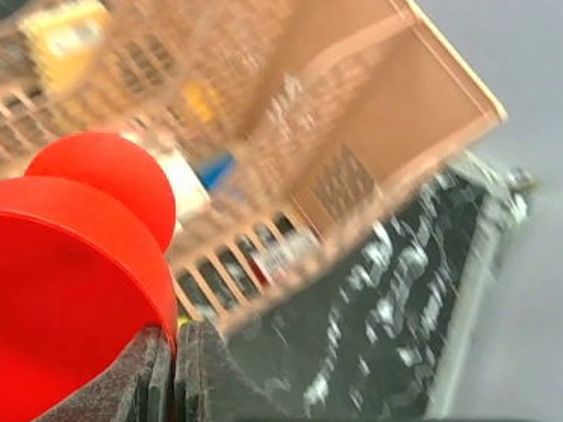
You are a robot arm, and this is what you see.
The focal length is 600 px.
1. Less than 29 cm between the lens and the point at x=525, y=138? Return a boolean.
false
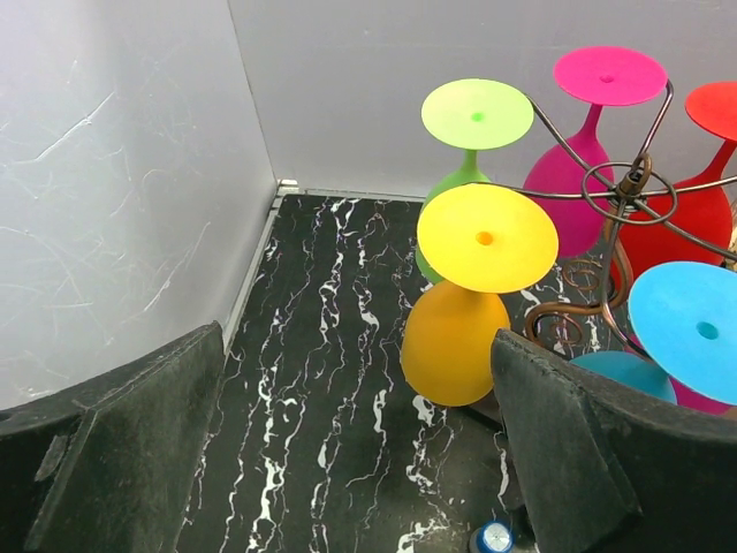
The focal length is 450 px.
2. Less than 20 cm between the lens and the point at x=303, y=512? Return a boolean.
false
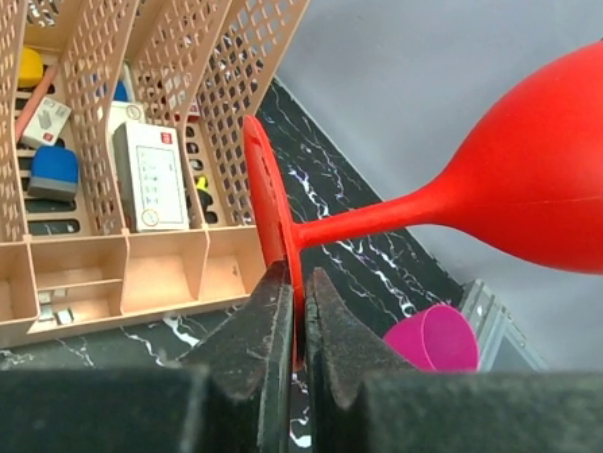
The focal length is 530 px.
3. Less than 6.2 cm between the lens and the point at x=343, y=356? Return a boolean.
false
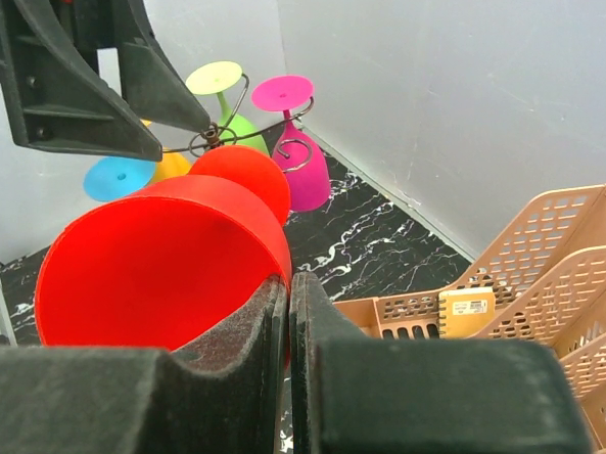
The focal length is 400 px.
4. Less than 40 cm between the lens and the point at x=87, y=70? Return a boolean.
true
